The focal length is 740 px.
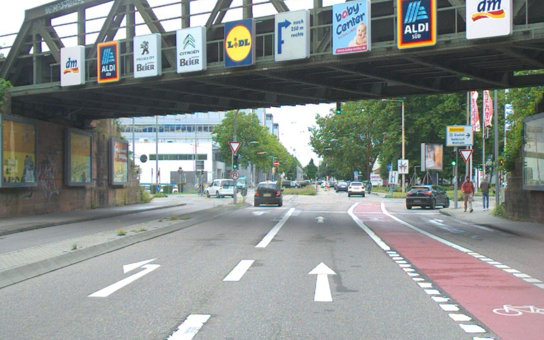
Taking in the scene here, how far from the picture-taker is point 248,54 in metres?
24.7

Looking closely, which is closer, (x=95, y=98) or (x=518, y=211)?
(x=518, y=211)

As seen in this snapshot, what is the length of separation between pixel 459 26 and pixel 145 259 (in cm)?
1181

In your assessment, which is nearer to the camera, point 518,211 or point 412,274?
point 412,274

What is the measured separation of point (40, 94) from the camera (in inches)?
1265

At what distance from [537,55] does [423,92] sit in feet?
29.2

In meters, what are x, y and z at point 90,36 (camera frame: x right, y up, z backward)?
(-7.16, 5.05, -30.24)

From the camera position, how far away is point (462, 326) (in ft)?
26.1

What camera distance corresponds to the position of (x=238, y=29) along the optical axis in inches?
986

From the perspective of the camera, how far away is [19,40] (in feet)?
109

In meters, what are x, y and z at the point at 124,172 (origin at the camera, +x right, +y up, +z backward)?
(-9.70, -0.19, -49.98)

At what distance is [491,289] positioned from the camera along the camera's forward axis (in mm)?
10950

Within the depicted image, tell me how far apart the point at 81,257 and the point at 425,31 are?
11.6m

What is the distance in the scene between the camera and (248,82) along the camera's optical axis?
29.4 meters

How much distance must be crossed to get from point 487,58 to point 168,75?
37.3ft

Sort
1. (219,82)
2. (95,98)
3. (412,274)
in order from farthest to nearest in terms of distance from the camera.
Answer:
(95,98), (219,82), (412,274)

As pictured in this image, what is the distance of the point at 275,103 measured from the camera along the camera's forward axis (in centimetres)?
3579

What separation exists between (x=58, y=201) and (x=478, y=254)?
1033 inches

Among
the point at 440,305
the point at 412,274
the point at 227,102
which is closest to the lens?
the point at 440,305

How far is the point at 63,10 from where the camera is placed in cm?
3127

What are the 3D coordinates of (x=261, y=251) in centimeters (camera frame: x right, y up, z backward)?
(-23, -175, -1675)

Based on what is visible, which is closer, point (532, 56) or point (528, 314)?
point (528, 314)

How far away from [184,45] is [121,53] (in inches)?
163
